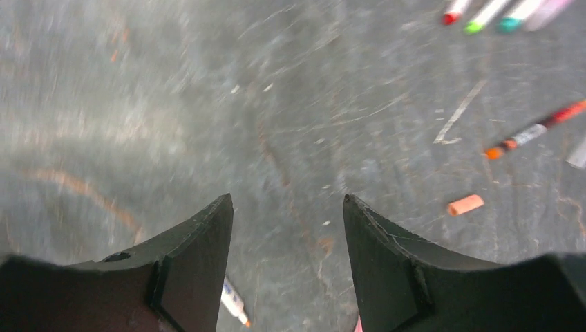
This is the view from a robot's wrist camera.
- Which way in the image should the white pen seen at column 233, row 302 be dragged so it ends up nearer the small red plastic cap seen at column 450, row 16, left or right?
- right
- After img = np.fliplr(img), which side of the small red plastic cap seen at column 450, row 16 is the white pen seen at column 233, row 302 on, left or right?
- right
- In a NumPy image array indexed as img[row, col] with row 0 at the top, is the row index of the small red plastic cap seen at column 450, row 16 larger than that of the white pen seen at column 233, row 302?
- no
